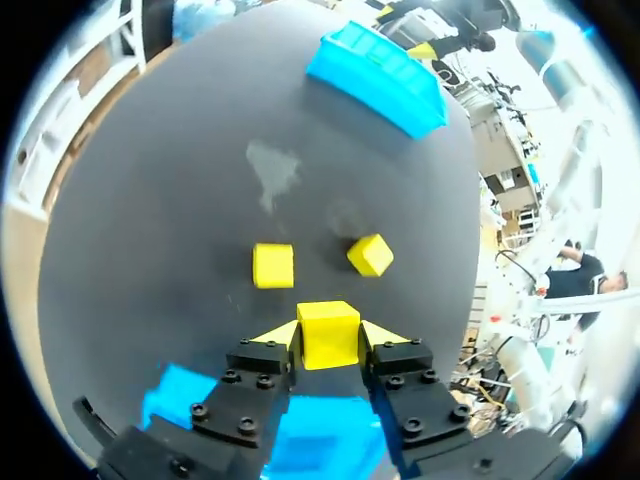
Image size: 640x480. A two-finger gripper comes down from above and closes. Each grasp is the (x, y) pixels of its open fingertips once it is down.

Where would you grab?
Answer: [[345, 226], [385, 282]]

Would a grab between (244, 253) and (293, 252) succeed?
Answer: Yes

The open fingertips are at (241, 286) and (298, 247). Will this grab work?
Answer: Yes

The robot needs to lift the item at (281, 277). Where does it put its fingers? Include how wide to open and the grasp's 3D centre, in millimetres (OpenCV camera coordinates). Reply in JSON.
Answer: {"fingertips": [[240, 265], [297, 266]], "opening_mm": 52, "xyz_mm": [-53, 19, 181]}

